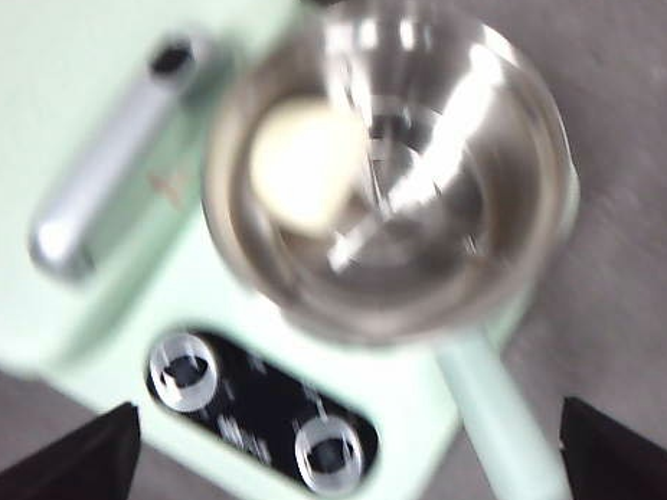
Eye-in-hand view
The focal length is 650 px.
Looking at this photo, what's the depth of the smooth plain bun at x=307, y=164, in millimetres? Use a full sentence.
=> The smooth plain bun at x=307, y=164 has a depth from the camera of 293 mm.
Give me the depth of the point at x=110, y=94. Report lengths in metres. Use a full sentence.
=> Seen from the camera, the point at x=110, y=94 lies at a depth of 0.333 m.
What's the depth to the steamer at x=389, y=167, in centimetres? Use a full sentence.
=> The estimated depth of the steamer at x=389, y=167 from the camera is 31.3 cm.
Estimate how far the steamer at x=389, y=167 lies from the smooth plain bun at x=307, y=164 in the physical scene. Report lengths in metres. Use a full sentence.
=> The actual distance between the smooth plain bun at x=307, y=164 and the steamer at x=389, y=167 is close to 0.044 m.
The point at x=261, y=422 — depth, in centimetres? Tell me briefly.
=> The point at x=261, y=422 is at a depth of 33.8 cm.
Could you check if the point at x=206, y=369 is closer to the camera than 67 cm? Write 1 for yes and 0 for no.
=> 1
